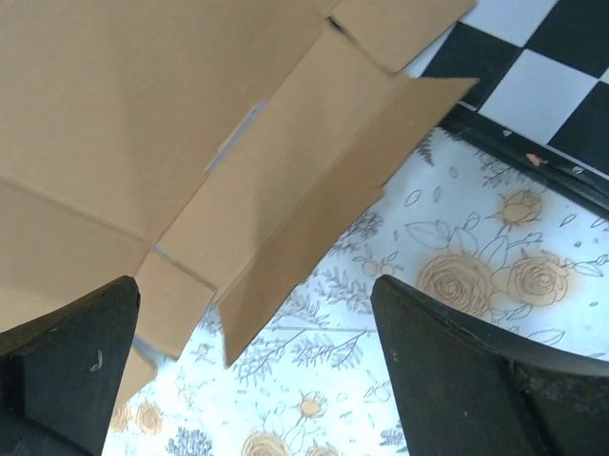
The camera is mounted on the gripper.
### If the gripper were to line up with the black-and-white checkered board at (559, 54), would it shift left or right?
Right.

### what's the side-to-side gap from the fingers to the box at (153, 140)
Left by 6 cm.

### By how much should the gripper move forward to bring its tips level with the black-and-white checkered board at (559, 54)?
11 cm.

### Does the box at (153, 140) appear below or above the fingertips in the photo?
Above.

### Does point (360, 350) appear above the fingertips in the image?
No.

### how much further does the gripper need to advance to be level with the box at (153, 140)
12 cm.

